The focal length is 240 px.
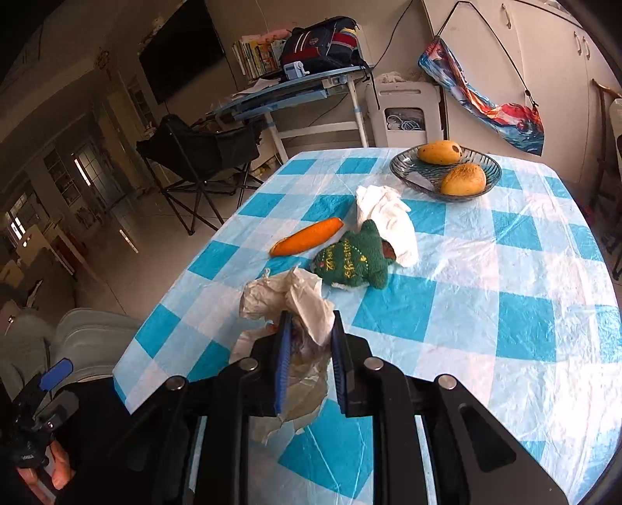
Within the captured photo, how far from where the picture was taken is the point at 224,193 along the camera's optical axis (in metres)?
1.524

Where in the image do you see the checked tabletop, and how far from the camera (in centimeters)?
(505, 311), 13.0 centimeters

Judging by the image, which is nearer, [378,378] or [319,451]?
[378,378]

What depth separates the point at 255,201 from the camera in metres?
0.346

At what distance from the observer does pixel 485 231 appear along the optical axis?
7.38 inches

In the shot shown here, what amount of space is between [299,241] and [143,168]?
13.529ft

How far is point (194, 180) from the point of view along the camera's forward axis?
913 millimetres

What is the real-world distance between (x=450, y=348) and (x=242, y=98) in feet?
4.034

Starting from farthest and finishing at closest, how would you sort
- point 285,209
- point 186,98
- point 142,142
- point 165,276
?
1. point 186,98
2. point 165,276
3. point 142,142
4. point 285,209

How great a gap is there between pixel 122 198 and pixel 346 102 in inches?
168.96

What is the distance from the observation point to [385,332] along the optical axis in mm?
156

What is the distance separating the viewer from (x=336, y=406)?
129 mm

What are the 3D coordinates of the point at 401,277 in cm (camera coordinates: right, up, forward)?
(7.3, -1.3, 18.5)

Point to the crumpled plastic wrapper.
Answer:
(290, 307)

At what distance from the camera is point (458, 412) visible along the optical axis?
4.7 cm

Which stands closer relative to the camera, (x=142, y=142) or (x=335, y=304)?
(x=335, y=304)

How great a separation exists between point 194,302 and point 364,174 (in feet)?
0.892

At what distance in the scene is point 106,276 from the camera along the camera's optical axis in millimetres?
1444

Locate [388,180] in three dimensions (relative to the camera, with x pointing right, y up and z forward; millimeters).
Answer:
(102, 107, 291)

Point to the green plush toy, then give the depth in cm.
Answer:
(350, 262), 18.3 cm
